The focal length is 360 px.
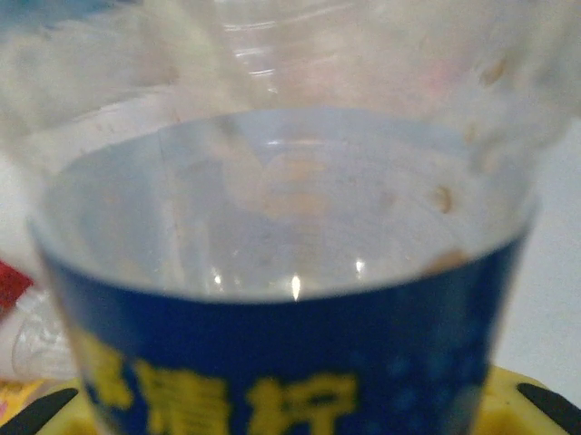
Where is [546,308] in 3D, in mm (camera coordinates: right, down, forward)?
(255, 92, 353)

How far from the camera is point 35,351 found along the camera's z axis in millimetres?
283

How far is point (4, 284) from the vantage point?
0.338 m

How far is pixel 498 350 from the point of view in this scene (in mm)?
332

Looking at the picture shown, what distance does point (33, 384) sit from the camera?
0.281 m

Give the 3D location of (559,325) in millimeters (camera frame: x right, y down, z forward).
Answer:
(261, 106, 343)

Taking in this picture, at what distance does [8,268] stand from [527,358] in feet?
1.626

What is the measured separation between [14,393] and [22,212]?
0.243 meters

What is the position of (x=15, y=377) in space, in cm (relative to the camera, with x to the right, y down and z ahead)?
(-22.8, 13.3, 29.3)

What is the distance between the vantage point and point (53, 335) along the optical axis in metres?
0.283

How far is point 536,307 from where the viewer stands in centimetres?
35.4

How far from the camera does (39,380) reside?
285 millimetres

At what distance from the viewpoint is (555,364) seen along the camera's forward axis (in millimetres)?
325

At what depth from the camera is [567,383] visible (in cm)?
31.6
